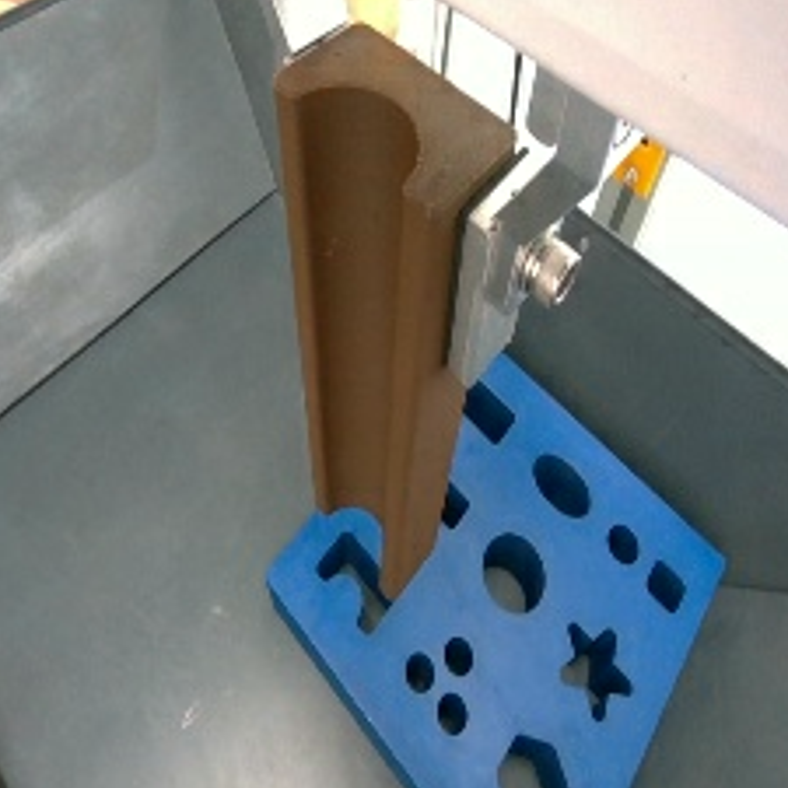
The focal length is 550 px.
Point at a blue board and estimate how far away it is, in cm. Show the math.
Location: (551, 621)
Edge pixels: (383, 753), (636, 481)
Span in pixels = √((636 - 383)² + (753 - 481)²) = 371 px
Physical span ≈ 23.2 cm
Distance = focal length · physical span / span in pixels = 550 · 23.2 / 371 = 34.4 cm
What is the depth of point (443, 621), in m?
0.356
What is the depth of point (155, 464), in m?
0.454
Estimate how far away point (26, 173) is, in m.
0.474
